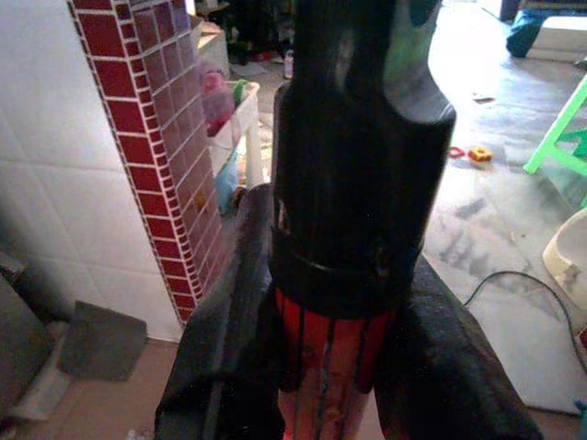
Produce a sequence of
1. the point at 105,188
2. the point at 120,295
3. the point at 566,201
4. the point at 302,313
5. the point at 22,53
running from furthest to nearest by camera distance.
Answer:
the point at 566,201 → the point at 120,295 → the point at 105,188 → the point at 22,53 → the point at 302,313

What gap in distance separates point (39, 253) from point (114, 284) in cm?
16.4

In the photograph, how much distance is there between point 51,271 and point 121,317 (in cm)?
18.1

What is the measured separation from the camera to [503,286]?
1.03m

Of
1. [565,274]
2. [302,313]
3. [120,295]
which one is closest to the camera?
[302,313]

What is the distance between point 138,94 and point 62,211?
13.02 inches

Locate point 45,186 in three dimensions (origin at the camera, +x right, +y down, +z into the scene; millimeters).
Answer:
(-433, -47, 647)

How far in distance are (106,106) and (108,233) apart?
275 millimetres

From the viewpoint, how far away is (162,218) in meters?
0.61

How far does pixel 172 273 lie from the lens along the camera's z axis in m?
0.71

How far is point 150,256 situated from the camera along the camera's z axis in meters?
0.70

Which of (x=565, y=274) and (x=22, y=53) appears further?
(x=565, y=274)

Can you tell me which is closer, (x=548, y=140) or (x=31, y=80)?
(x=31, y=80)

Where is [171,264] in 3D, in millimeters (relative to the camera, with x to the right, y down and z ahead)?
(-229, 94, 688)

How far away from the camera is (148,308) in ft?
2.72

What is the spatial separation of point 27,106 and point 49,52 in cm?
11.0

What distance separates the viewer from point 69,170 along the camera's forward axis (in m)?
0.61

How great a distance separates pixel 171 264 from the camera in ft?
2.26

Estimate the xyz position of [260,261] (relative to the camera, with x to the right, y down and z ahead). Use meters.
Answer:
(-0.006, 0.009, 0.066)

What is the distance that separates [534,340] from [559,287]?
20.5cm

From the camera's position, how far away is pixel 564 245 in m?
1.03

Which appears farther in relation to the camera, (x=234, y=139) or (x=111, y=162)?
(x=234, y=139)

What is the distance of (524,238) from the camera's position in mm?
1176
